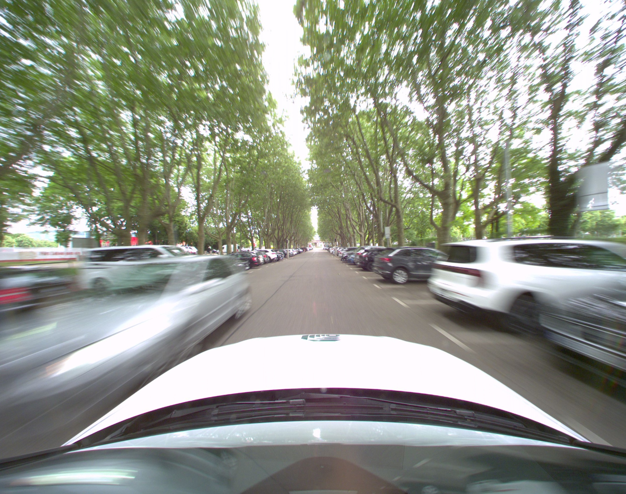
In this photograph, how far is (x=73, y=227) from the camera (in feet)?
147

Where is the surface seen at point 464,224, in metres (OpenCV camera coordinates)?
(25.62, -3.63, 40.84)

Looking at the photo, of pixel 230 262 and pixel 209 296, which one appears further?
pixel 230 262

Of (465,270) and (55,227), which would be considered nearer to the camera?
(465,270)

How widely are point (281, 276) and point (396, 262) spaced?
20.3 ft

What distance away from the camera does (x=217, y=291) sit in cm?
405

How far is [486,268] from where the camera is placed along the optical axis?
413cm

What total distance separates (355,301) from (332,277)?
5071 millimetres

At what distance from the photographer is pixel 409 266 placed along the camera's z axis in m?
9.40

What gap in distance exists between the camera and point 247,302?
18.6 feet

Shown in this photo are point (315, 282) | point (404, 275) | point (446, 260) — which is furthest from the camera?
point (315, 282)

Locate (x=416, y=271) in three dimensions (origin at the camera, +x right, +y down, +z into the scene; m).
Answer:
(4.00, 1.02, 9.39)

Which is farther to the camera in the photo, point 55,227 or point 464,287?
point 55,227

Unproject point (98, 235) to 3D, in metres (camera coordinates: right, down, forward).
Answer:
(-43.18, -1.91, 46.28)

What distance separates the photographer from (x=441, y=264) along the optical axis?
507 centimetres

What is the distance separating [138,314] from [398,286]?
7.87 m

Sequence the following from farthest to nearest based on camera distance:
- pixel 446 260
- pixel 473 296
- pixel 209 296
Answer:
pixel 446 260 > pixel 473 296 > pixel 209 296

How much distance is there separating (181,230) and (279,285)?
6157cm

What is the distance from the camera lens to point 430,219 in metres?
28.6

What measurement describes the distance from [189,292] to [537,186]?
3002 cm

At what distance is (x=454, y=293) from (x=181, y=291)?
15.5ft

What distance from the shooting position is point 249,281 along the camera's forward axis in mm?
5722

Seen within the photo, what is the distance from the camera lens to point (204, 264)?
5792mm
